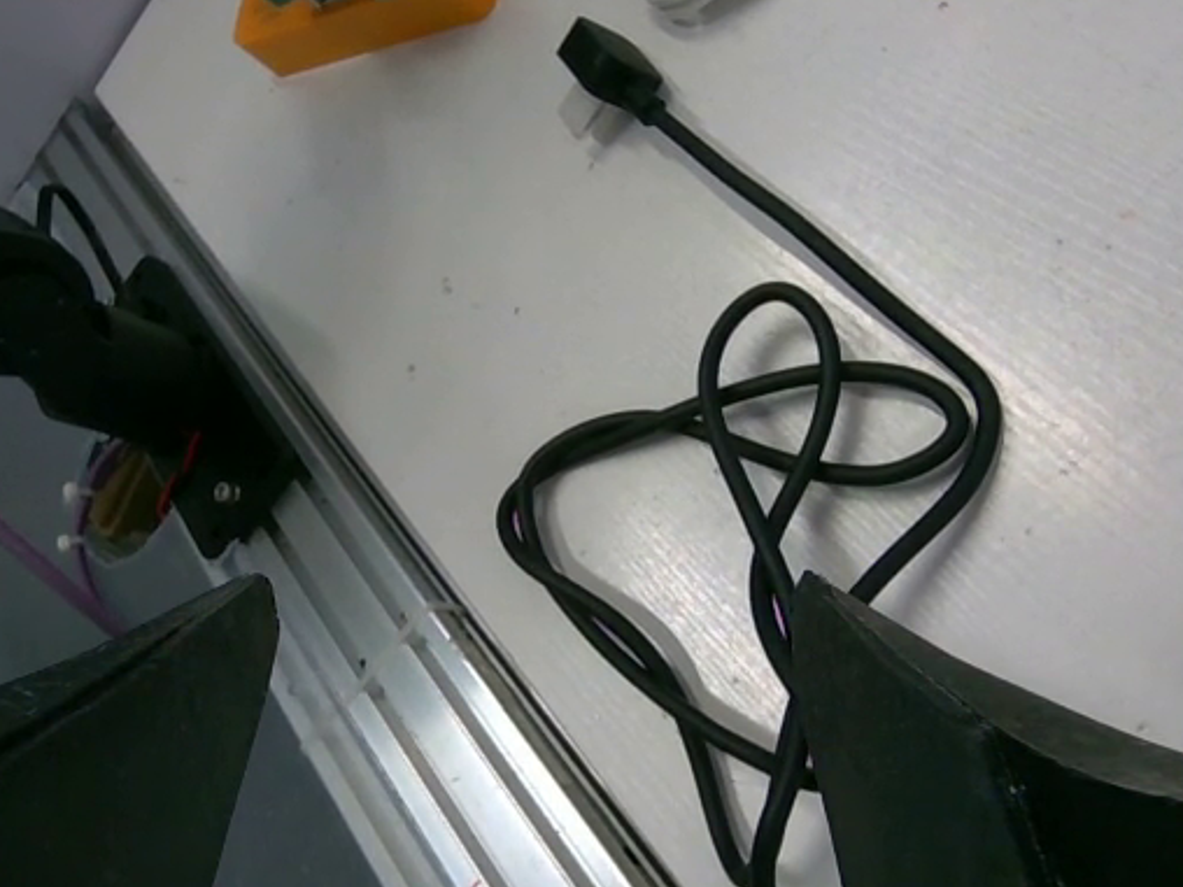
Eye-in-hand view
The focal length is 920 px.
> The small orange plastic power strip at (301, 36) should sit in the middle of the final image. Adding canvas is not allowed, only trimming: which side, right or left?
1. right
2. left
1. right
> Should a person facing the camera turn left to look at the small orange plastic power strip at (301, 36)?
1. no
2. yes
1. no
